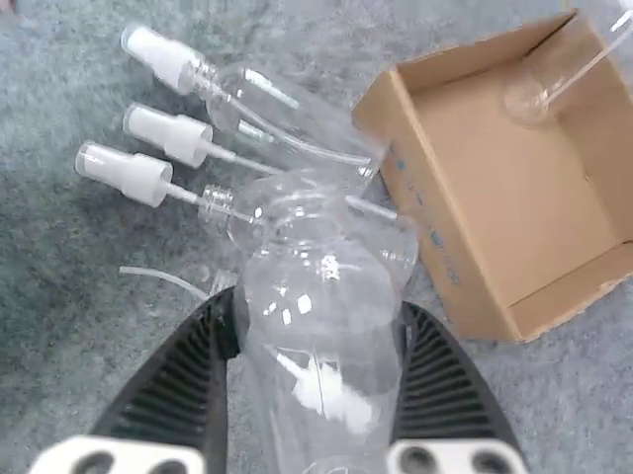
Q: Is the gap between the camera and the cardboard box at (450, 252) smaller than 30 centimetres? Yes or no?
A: Yes
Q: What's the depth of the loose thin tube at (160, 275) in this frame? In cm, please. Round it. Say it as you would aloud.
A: Twenty-four centimetres
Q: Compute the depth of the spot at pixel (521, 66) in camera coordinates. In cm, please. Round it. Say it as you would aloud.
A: Thirty-four centimetres
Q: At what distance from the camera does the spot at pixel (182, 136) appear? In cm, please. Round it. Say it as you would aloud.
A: Twenty-five centimetres
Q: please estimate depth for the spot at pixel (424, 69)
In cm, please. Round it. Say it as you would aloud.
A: Twenty-seven centimetres
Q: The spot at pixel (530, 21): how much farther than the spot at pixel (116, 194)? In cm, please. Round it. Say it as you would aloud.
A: Twelve centimetres
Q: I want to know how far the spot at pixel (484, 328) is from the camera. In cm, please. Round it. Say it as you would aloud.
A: Twenty-four centimetres
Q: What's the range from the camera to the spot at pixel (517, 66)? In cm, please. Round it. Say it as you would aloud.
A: Thirty-four centimetres
